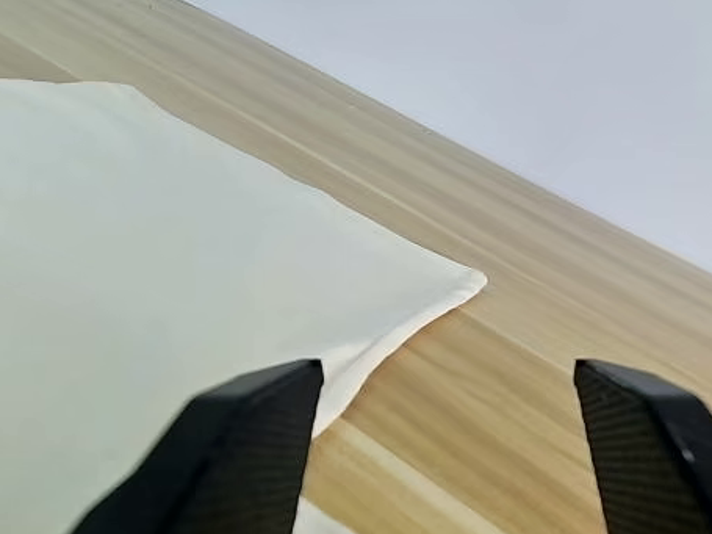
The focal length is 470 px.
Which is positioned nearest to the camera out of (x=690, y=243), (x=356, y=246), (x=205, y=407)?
(x=205, y=407)

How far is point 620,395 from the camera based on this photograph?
72 mm

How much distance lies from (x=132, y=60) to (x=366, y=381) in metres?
0.382

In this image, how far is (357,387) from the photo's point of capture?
219 millimetres

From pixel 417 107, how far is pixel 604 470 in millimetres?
525

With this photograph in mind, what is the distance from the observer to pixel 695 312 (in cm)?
38.9

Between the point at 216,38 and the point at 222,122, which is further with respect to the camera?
the point at 216,38

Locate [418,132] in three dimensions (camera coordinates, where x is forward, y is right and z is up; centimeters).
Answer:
(54.2, 7.0, 14.5)

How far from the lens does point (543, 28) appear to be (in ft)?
1.560

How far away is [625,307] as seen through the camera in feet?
1.166

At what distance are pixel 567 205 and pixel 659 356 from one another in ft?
0.728

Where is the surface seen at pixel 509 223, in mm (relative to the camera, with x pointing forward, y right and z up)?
(424, 137, 39)

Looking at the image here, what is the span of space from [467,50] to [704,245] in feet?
1.026

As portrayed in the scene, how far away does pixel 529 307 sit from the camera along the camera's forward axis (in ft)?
1.025

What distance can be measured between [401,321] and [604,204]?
0.346 metres

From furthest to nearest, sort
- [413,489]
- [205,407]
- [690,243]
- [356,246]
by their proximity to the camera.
1. [690,243]
2. [356,246]
3. [413,489]
4. [205,407]

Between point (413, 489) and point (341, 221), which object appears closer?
point (413, 489)

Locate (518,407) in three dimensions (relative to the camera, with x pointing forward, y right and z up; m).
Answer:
(0.228, 0.083, -0.071)

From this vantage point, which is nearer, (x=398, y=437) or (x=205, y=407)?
(x=205, y=407)

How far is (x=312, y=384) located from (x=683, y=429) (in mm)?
64

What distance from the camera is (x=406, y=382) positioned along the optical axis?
229 mm

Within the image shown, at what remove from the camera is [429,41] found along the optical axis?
528mm

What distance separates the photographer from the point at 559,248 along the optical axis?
41.1cm
